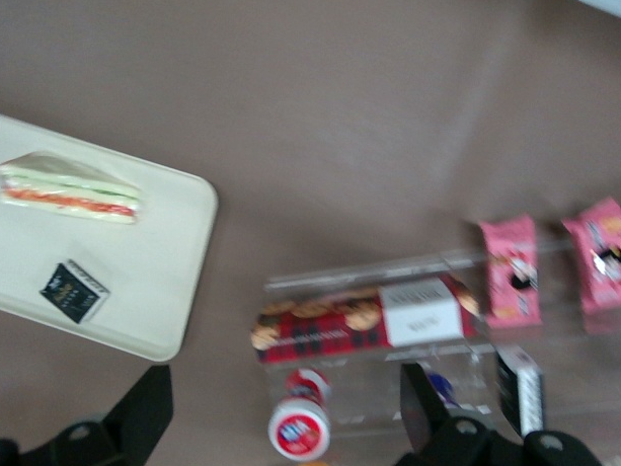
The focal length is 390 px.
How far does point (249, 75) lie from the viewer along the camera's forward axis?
0.491 meters

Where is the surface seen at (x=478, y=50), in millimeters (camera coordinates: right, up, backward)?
(201, 219, -462)

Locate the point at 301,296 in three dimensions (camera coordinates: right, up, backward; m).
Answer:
(-0.012, -0.084, -0.519)

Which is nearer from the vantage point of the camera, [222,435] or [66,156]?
[66,156]

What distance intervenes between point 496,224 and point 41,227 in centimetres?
61.5

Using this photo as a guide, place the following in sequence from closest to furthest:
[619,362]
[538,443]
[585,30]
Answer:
[538,443] → [585,30] → [619,362]

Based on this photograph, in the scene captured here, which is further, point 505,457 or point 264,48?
point 264,48

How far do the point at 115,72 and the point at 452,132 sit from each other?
1.433 ft

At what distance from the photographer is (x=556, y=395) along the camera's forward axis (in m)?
0.506

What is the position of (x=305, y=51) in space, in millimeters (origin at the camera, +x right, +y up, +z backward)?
(-6, 225, -481)

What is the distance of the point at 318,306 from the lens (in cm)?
45.9

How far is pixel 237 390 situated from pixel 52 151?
416 mm

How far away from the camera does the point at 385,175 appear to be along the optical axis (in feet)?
1.613

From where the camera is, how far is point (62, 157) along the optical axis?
1.728 ft

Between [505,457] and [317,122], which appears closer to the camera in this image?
[505,457]

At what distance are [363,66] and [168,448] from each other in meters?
0.599

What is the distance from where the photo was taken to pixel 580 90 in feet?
1.499

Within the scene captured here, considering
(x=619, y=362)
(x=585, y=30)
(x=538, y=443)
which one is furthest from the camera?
(x=619, y=362)

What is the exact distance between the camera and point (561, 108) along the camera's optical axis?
0.462 metres

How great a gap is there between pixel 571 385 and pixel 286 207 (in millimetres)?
441

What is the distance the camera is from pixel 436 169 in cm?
48.5

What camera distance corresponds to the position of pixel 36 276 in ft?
1.825

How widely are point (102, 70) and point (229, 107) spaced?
176mm
